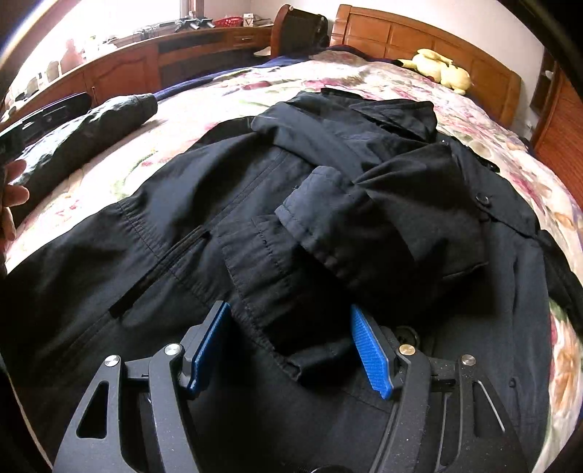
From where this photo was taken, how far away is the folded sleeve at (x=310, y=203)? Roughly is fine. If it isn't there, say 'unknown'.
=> About 0.10m.
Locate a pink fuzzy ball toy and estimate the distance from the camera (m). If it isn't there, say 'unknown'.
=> unknown
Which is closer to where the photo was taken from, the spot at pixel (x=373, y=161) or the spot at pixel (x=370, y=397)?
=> The spot at pixel (x=370, y=397).
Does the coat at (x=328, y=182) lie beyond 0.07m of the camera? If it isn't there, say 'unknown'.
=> Yes.
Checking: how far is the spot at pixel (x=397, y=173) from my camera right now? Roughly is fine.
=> About 0.15m.
